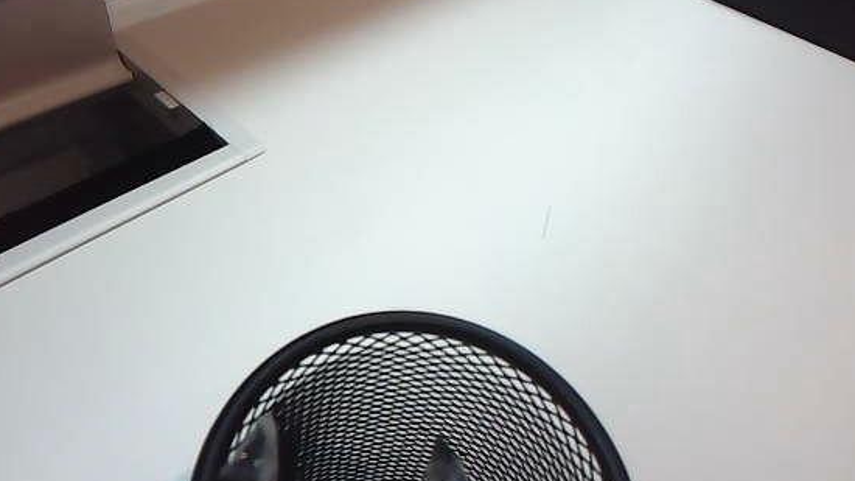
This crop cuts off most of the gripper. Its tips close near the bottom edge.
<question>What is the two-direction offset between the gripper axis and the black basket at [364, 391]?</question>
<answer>left: 0.2 inches; down: 2.3 inches</answer>
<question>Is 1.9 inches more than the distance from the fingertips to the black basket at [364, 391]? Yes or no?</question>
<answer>no</answer>
